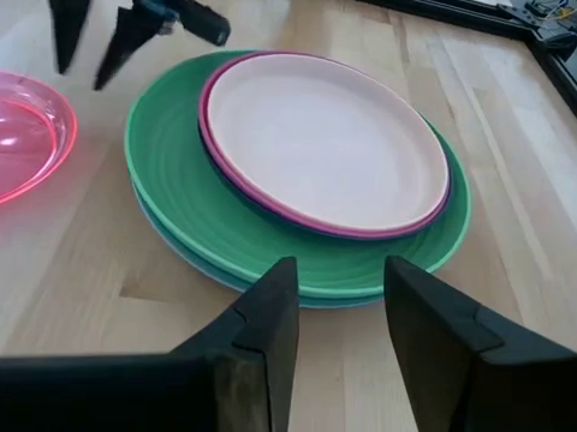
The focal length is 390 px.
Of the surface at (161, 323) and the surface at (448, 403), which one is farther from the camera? The surface at (161, 323)
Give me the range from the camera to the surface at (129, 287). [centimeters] 24.2 cm
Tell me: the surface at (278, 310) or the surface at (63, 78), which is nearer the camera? The surface at (278, 310)
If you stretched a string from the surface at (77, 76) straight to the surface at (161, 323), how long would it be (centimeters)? 26.0 cm
